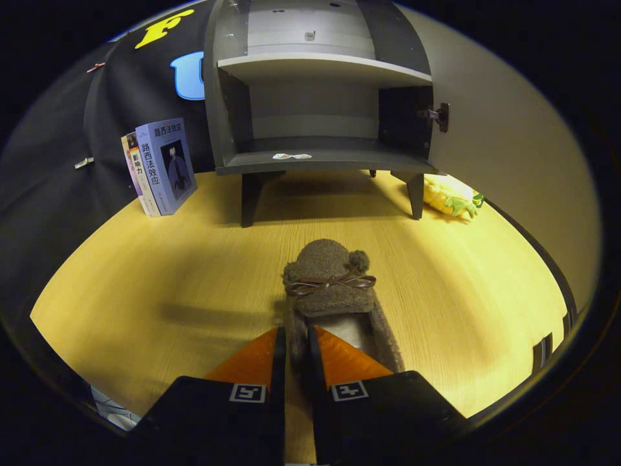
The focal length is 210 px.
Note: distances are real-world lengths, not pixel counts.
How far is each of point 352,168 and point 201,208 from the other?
0.318 meters

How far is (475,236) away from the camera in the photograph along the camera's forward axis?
34.0 centimetres

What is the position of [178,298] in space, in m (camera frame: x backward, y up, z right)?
(-0.213, -0.092, -0.161)

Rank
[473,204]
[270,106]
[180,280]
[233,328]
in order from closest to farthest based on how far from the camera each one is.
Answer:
1. [233,328]
2. [180,280]
3. [473,204]
4. [270,106]

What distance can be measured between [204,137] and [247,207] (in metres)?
0.427

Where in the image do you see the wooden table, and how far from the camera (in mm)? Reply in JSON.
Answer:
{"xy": [147, 291], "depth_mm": 214}

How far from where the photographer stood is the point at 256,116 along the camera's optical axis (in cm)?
44.5

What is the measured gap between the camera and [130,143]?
0.856 ft

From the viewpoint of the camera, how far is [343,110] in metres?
0.464

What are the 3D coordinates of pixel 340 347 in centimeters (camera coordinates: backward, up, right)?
(-10.4, -7.5, 1.9)

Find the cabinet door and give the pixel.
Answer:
[509, 149]

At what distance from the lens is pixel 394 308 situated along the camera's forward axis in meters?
0.216

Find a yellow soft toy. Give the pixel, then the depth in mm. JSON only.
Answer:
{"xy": [450, 196], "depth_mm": 368}

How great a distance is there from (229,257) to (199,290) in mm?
73

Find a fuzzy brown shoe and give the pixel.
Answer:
(332, 291)

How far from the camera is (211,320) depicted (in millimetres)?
195

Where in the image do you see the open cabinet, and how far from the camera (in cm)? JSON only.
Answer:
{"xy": [321, 97], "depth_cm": 43.5}

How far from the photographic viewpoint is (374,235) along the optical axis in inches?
13.04

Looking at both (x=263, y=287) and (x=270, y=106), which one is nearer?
(x=263, y=287)

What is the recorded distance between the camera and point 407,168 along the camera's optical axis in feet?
0.943

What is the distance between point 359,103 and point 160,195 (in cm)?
54.6

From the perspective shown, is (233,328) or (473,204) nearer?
(233,328)
